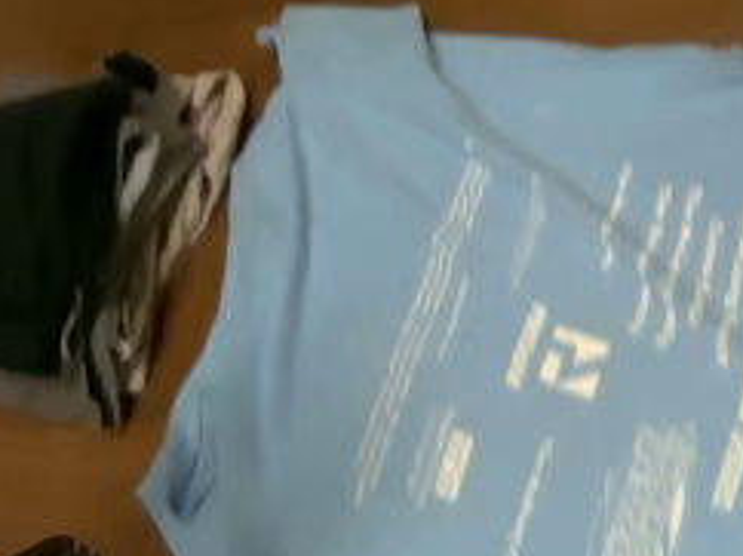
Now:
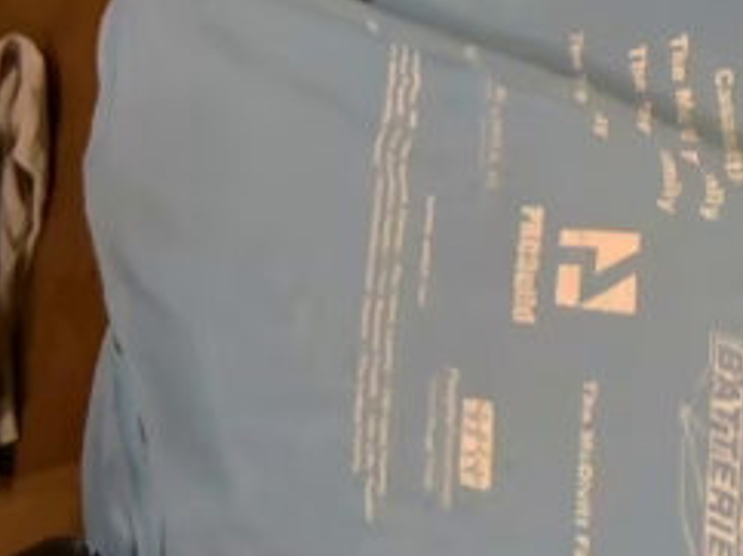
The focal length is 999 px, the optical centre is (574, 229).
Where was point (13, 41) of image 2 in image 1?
[226, 74]
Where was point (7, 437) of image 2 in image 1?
[136, 386]
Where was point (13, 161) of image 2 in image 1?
[203, 167]
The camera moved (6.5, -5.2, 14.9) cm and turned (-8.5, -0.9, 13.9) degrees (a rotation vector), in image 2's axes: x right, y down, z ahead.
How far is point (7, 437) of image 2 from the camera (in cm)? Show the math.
Same point in image 1: (136, 386)
Lens distortion: small
Corrected for the turn = (136, 386) rotated by (8.5, 0.9, -13.9) degrees = (194, 333)
Shift in x = 194 - 7 = 187 px
Pixels from centre = 194 - 574 = -380 px
Depth = (focal length × move right - pixels from centre × move ahead) / shift = (999 × 6.5 - (-380) × 14.9) / 187 = (6493.5 - (-5662)) / 187 = 12155.5 / 187 = 65.0 cm
